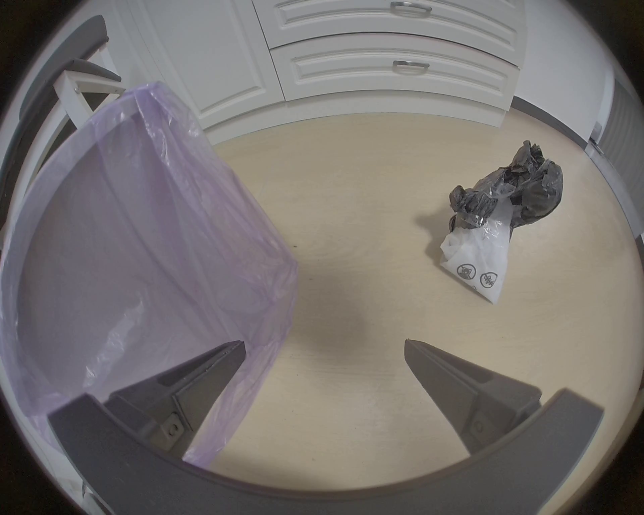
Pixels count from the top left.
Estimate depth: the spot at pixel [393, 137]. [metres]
Its depth is about 0.38 m.

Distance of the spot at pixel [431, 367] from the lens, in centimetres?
It's 6 cm away.

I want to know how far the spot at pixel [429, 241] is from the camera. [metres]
That's 0.23 m.

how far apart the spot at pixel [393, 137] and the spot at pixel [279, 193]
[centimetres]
I'd say 33 cm.

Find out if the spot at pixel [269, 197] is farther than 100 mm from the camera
Yes.

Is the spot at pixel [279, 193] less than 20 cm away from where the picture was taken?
No.

